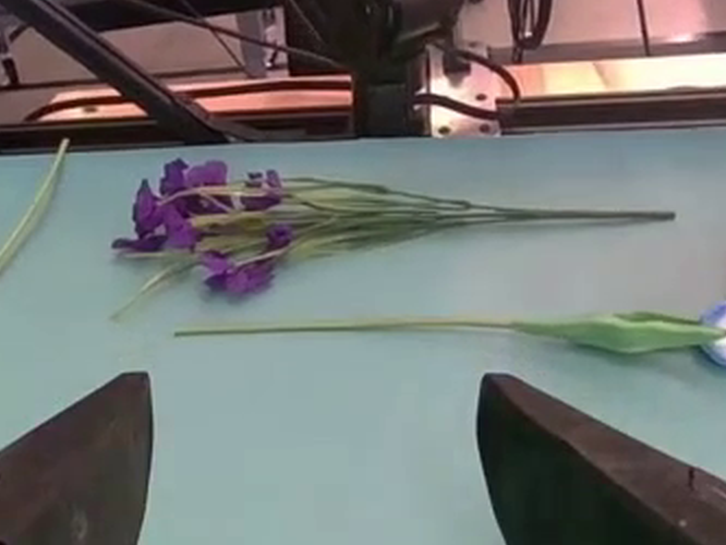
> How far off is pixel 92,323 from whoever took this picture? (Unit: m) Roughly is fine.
It's 0.44m away.
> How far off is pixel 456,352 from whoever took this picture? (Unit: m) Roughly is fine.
It's 0.40m away.
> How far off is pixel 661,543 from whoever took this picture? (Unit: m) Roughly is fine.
It's 0.07m away.
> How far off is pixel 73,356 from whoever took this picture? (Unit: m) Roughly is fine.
It's 0.41m away.
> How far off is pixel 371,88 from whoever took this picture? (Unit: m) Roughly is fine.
It's 0.54m away.
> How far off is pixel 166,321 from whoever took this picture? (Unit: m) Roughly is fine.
It's 0.43m away.
